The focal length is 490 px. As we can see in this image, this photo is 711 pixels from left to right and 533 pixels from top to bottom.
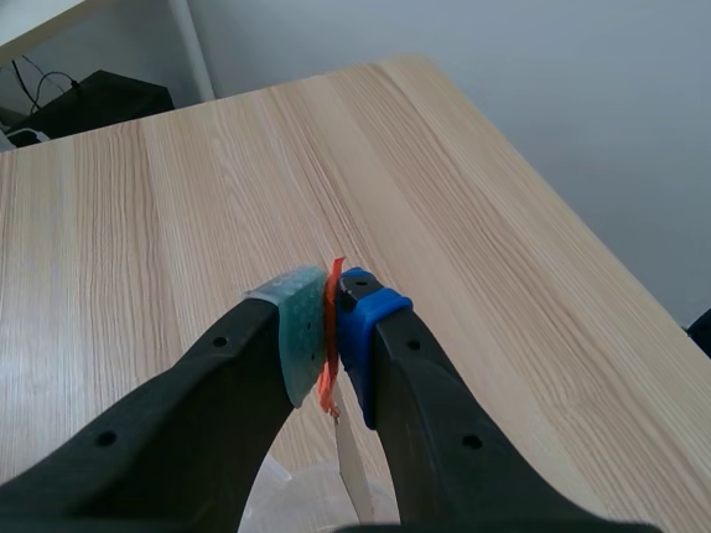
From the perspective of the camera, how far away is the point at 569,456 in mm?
346

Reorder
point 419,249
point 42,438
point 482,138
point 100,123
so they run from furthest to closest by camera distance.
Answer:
point 100,123 > point 482,138 > point 419,249 > point 42,438

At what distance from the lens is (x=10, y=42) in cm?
74.8

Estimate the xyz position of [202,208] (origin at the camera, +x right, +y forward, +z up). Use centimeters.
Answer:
(-15.9, 51.5, 6.0)

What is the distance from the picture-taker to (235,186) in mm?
533

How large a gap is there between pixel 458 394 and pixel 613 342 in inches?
15.36

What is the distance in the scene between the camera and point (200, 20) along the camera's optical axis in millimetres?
1062

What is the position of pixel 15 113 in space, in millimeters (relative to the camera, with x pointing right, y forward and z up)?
(-890, 1302, 401)

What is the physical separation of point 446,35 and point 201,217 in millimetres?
579

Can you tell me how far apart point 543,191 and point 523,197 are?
26mm

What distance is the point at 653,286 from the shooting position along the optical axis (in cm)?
101.5

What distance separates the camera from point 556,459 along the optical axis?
34.6cm

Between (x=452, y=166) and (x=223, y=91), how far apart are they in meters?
0.83

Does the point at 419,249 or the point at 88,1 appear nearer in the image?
the point at 419,249

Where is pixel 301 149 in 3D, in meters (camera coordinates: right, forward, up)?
(-0.062, 0.568, 0.136)

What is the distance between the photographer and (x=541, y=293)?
43.6cm

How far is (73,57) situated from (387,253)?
1.12 meters

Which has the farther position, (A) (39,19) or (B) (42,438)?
(A) (39,19)

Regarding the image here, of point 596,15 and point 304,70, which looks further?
point 304,70

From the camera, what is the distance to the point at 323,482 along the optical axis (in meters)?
0.27

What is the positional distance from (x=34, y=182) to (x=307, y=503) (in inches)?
19.04

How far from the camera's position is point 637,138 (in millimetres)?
806

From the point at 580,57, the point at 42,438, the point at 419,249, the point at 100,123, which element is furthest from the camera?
the point at 100,123
